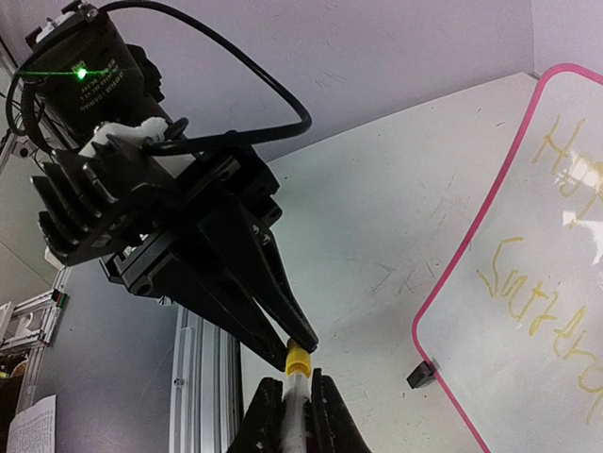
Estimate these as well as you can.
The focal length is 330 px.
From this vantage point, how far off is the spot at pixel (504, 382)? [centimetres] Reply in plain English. Along the camera's viewing axis, the spot at pixel (504, 382) is 19.8 cm out.
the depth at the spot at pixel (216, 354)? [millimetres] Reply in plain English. The spot at pixel (216, 354) is at a depth of 402 mm.
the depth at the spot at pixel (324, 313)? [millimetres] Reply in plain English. The spot at pixel (324, 313) appears at a camera distance of 393 mm.
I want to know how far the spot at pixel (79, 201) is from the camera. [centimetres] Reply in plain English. The distance from the camera to the spot at pixel (79, 201) is 7.0 cm.
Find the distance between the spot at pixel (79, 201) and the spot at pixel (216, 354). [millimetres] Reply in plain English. Measured point to point, the spot at pixel (79, 201) and the spot at pixel (216, 354) are 378 mm apart.
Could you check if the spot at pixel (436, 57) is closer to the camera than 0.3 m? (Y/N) N
